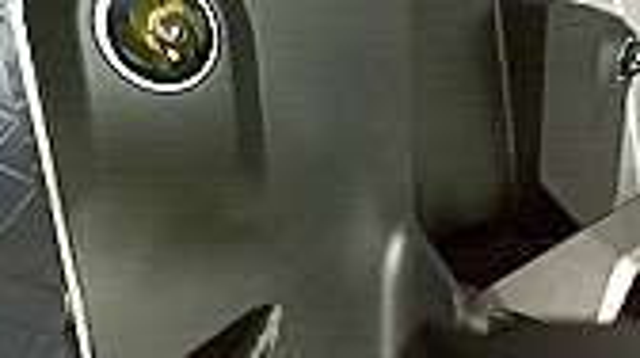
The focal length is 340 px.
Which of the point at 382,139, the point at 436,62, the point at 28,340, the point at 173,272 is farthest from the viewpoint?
the point at 28,340

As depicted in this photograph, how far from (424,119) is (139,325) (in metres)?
0.283

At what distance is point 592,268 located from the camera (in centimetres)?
20.0

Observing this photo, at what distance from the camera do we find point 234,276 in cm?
20.1

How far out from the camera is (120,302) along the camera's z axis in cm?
17.1

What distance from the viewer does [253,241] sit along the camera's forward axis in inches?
8.02

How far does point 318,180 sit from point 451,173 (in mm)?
180

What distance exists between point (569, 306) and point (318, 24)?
230 mm

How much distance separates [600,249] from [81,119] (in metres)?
0.280

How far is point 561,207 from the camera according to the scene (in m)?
0.351

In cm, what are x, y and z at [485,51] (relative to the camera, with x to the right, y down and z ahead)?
(17.9, -14.4, 35.8)

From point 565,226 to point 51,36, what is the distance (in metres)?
0.434

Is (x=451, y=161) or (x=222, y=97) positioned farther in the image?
(x=451, y=161)

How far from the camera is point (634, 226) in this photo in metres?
0.192

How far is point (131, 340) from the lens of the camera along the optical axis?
177 millimetres

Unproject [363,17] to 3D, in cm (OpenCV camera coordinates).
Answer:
(3.2, -11.3, 22.5)

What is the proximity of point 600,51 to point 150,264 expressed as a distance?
1.677ft

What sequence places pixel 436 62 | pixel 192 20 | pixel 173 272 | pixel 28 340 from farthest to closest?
pixel 28 340 → pixel 436 62 → pixel 173 272 → pixel 192 20

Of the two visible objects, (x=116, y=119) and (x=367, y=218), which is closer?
(x=116, y=119)

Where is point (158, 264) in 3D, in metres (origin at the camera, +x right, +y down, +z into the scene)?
(-0.081, 0.040, 0.177)

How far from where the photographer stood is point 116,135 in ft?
0.511

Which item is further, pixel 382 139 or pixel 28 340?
pixel 28 340

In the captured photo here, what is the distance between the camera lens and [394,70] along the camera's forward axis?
0.800 feet
